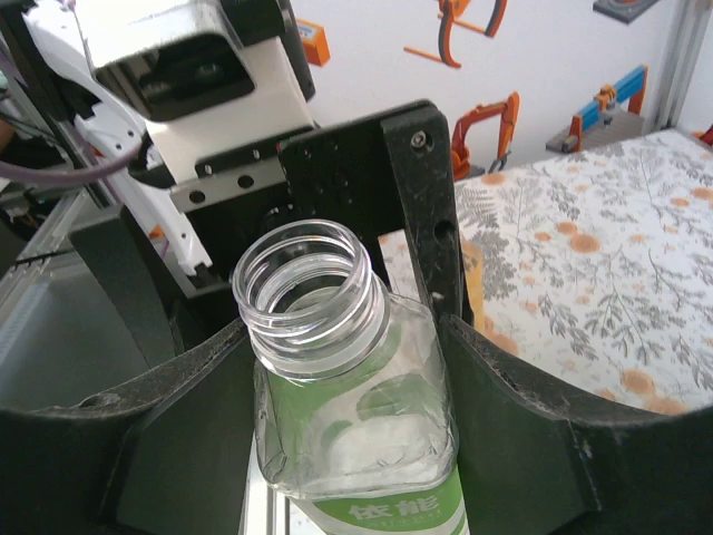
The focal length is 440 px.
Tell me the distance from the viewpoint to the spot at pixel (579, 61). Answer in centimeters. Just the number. 74.1
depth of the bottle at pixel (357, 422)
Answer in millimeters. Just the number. 115
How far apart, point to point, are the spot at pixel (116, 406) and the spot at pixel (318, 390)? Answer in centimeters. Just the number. 5.5
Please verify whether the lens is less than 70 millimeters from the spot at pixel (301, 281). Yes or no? no
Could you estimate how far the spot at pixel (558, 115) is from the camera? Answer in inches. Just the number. 31.6
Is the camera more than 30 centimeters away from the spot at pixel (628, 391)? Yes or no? yes
